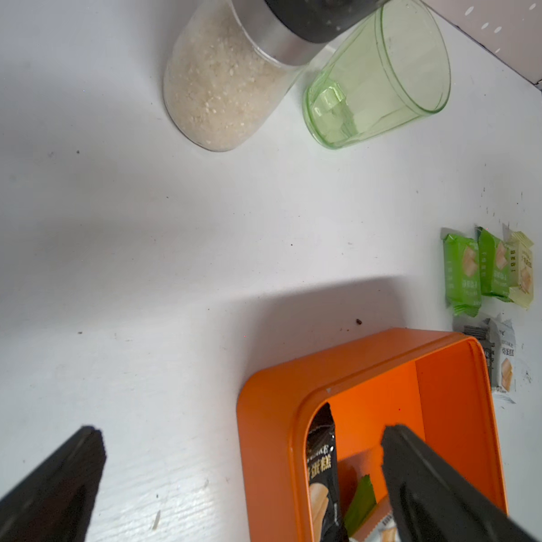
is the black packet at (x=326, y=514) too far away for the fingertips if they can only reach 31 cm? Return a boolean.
False
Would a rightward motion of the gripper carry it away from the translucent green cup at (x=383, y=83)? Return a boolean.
False
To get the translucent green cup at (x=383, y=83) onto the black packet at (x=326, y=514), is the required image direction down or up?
down
